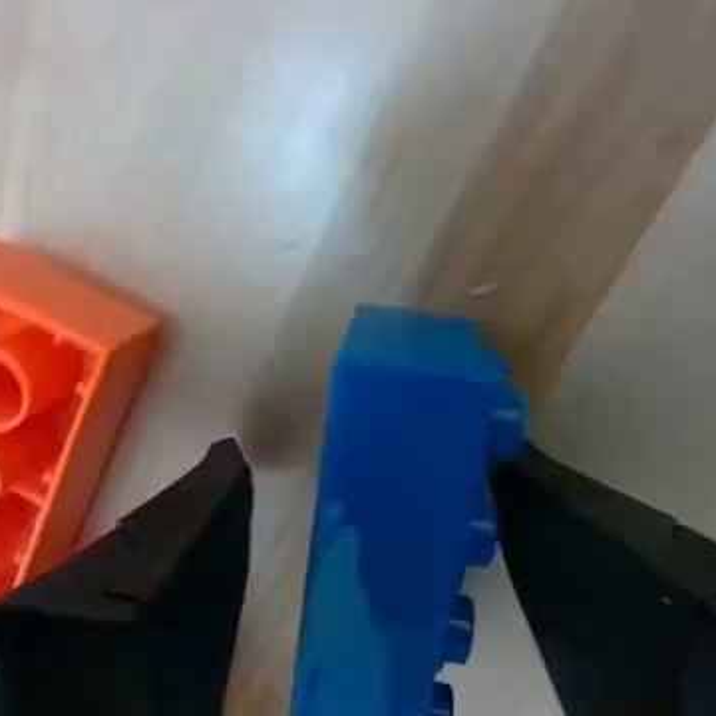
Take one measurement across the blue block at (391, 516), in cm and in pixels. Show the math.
Actual span ≈ 2.2 cm
Endpoints: (317, 507), (493, 530)
Span in the image = √((493 - 317)² + (530 - 507)²) = 177 px
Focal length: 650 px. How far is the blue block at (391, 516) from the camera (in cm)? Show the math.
Depth = focal length · actual span / span in the image = 650 · 2.2 / 177 = 8.1 cm
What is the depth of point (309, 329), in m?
0.102
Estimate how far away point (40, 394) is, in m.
0.089
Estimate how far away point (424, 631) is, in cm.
8.3
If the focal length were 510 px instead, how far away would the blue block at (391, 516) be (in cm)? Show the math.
Depth = focal length · actual span / span in the image = 510 · 2.2 / 177 = 6.3 cm
